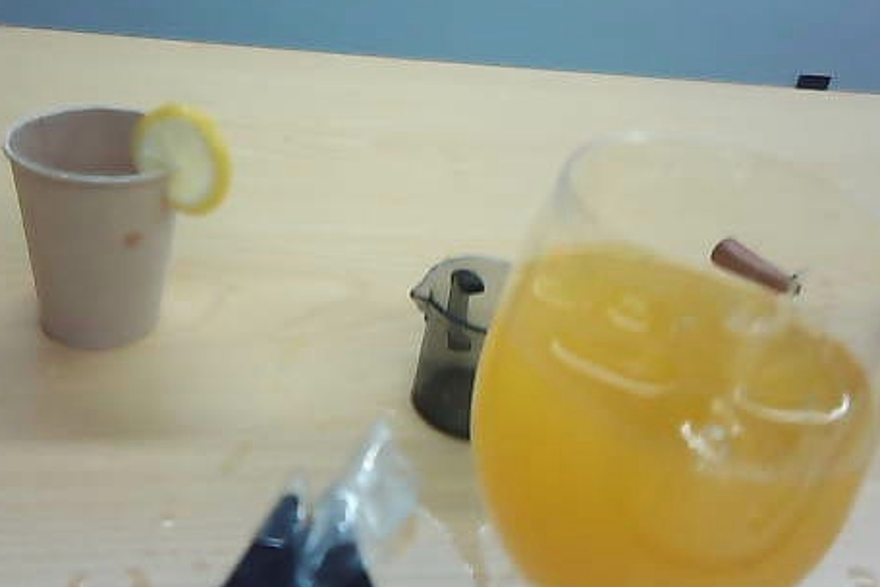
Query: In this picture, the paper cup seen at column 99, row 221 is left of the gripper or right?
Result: Left, I think.
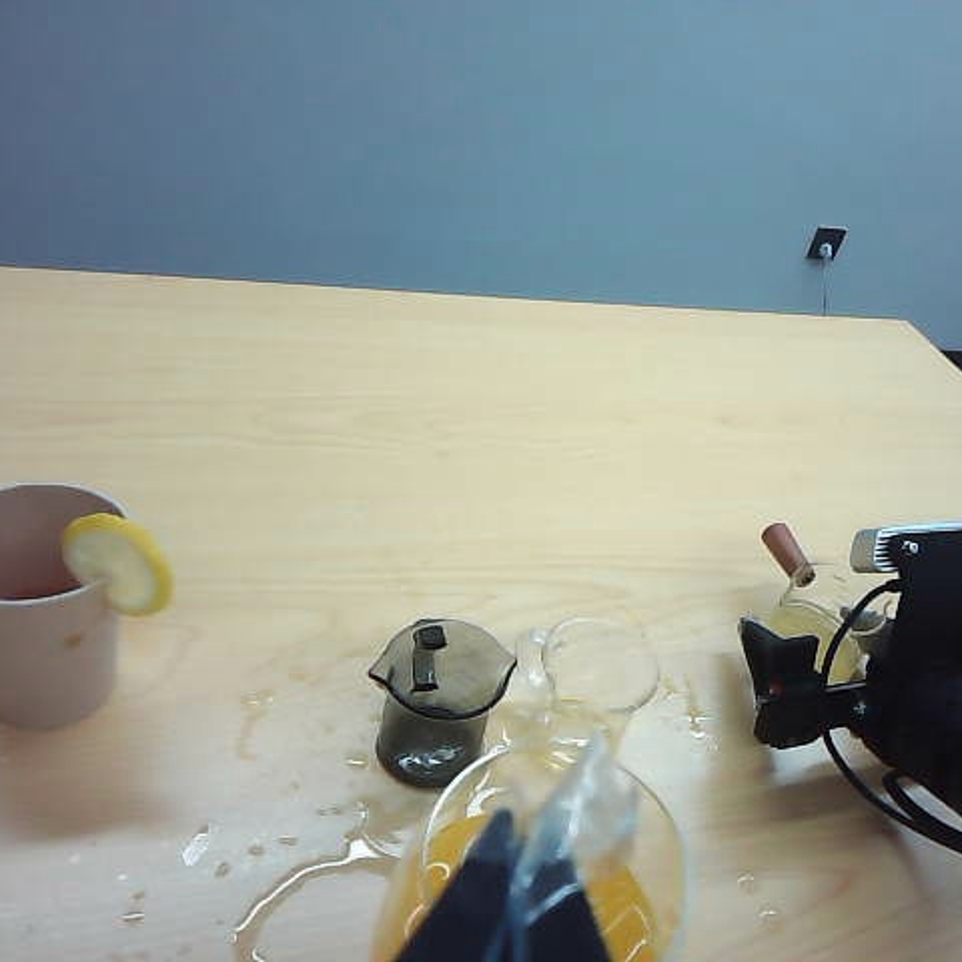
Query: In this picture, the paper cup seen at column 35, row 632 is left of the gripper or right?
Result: Left, I think.
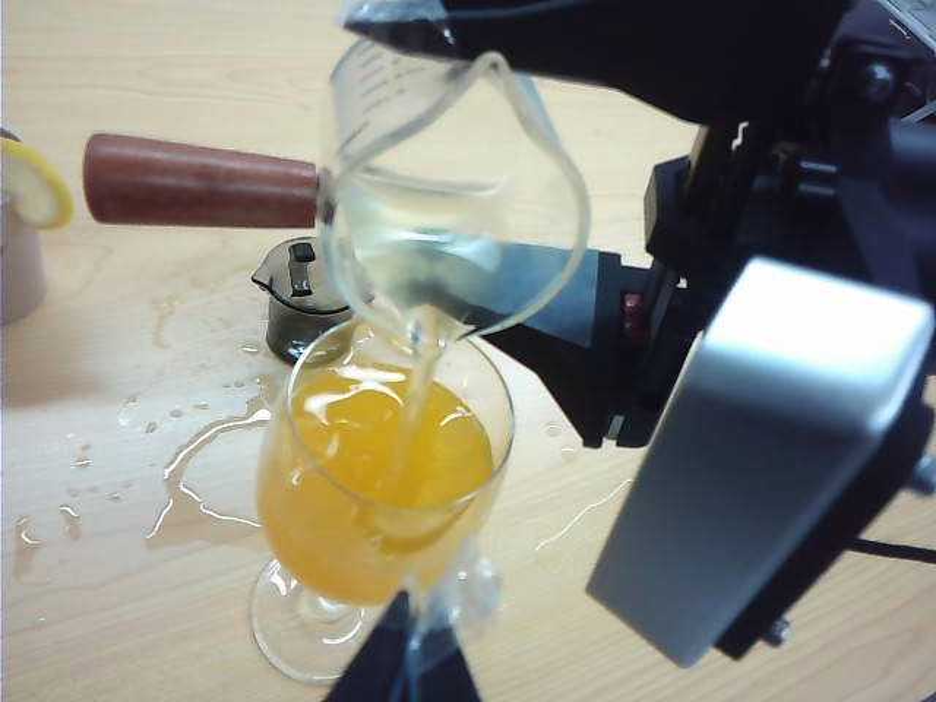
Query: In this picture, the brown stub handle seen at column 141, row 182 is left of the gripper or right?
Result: Left, I think.
